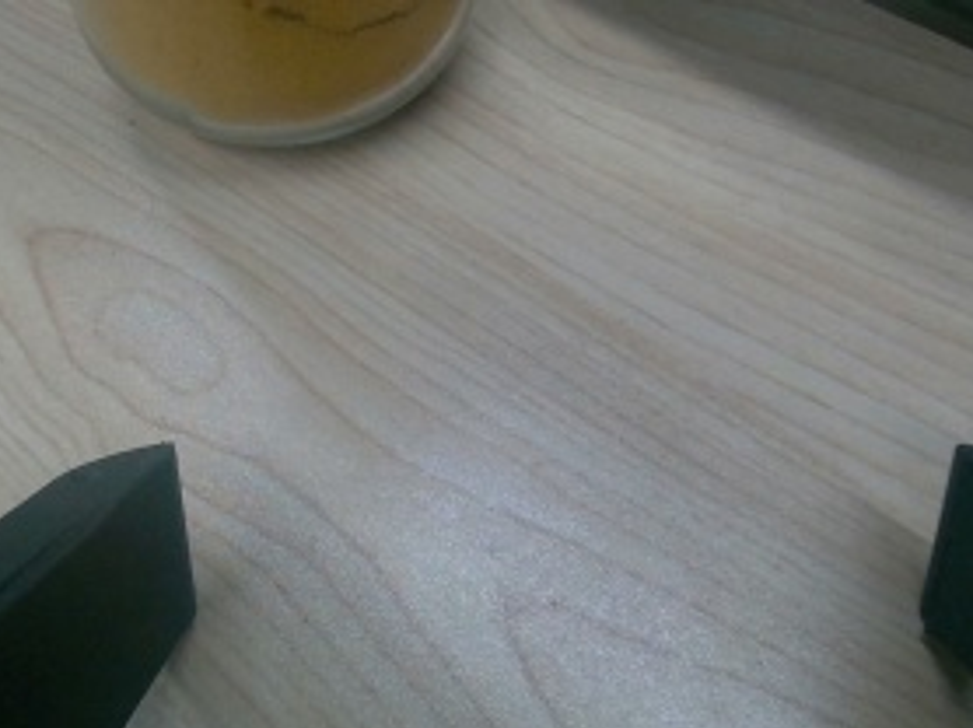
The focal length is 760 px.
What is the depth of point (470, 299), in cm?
11.3
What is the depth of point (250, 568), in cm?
9.5
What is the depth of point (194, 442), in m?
0.10
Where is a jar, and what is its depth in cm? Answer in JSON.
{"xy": [271, 71], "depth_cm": 10.8}
